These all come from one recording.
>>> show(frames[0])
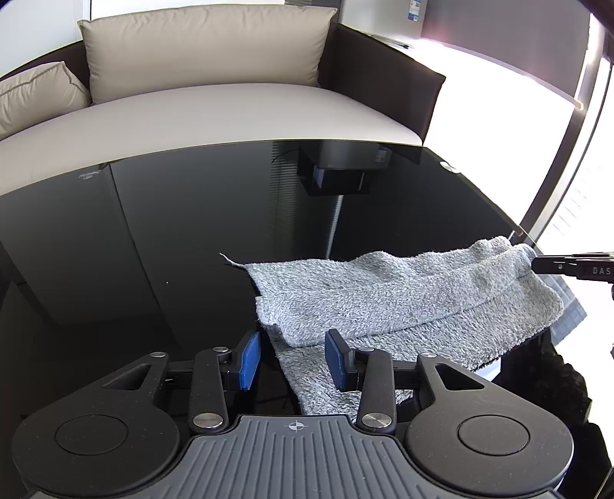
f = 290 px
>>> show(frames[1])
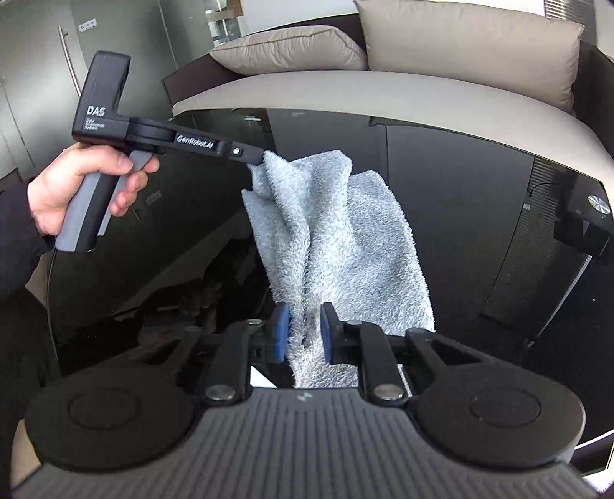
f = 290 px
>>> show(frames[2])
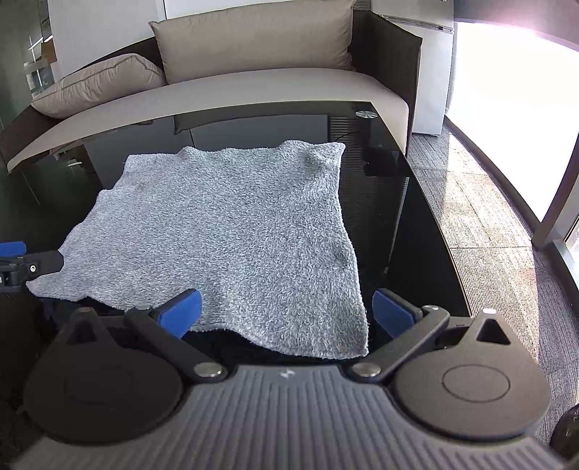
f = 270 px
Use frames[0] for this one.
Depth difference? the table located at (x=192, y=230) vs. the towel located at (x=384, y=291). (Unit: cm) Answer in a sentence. The table located at (x=192, y=230) is more remote from the camera than the towel located at (x=384, y=291) by 5.9 cm.
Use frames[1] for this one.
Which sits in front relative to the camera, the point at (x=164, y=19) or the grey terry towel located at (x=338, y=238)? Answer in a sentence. Comparing the point at (x=164, y=19) and the grey terry towel located at (x=338, y=238), the smaller distance from the camera belongs to the grey terry towel located at (x=338, y=238).
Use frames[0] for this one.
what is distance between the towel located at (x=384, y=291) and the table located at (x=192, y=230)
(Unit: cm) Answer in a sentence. Measured point to point, the towel located at (x=384, y=291) and the table located at (x=192, y=230) are 17.6 cm apart.
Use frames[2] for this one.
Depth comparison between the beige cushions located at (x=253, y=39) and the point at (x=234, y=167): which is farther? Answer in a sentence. Of the beige cushions located at (x=253, y=39) and the point at (x=234, y=167), the more distant from the viewpoint is the beige cushions located at (x=253, y=39).
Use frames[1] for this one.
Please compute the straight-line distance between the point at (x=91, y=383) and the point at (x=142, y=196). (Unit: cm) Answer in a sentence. The 3D distance between the point at (x=91, y=383) and the point at (x=142, y=196) comes to 46.5 cm.
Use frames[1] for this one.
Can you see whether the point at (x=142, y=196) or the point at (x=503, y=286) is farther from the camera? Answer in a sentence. In terms of distance to the camera, between the point at (x=142, y=196) and the point at (x=503, y=286) the larger belongs to the point at (x=142, y=196).
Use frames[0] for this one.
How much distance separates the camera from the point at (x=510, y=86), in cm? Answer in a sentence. The camera is separated from the point at (x=510, y=86) by 73.6 cm.
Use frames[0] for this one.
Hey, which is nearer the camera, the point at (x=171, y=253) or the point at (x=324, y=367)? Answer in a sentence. Between the point at (x=171, y=253) and the point at (x=324, y=367), the one more in the foreground is the point at (x=324, y=367).
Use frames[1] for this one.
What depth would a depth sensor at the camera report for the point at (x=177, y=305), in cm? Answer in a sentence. The estimated depth of the point at (x=177, y=305) from the camera is 23.6 cm.
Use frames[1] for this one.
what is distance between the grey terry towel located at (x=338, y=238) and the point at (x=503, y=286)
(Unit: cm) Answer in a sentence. A string stretched from the grey terry towel located at (x=338, y=238) to the point at (x=503, y=286) would measure 13.9 cm.
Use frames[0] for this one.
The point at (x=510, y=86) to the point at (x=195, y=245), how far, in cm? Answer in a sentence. Going straight from the point at (x=510, y=86) to the point at (x=195, y=245) covers 130.3 cm.
